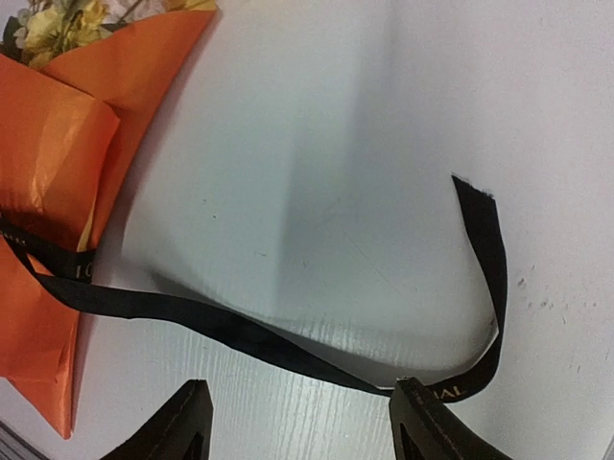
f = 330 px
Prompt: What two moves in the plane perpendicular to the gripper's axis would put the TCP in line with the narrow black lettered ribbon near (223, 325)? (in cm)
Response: Go 5.3 centimetres left and 6.2 centimetres down.

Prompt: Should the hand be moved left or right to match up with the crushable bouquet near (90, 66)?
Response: The crushable bouquet near (90, 66)? left.

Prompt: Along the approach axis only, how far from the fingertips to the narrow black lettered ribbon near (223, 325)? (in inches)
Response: 3.9 inches forward.

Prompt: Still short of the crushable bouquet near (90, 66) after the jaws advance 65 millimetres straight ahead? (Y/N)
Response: Y.

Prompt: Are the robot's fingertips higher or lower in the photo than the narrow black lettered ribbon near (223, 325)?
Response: The robot's fingertips are lower in the photo.

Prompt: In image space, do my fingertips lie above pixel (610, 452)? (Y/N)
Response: Y.

